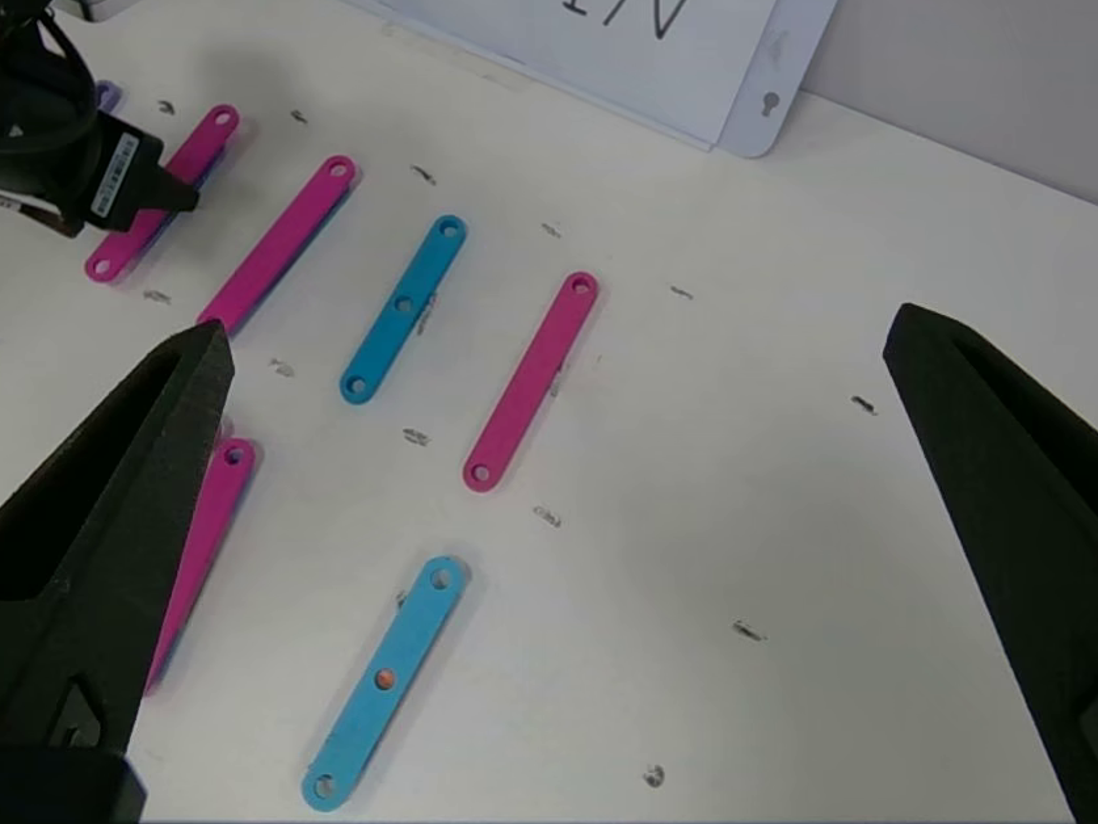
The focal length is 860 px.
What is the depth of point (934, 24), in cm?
41.6
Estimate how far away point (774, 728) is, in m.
0.369
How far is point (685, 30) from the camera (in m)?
0.453
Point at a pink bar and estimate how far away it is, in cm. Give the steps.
Location: (566, 319)
Edges: (473, 490), (590, 274)
Size in the image = √((590 − 473)² + (490 − 274)²) = 246 px
Physical size ≈ 13.0 cm
Depth = focal length × physical size / size in the image = 860 × 13.0 / 246 = 45.4 cm
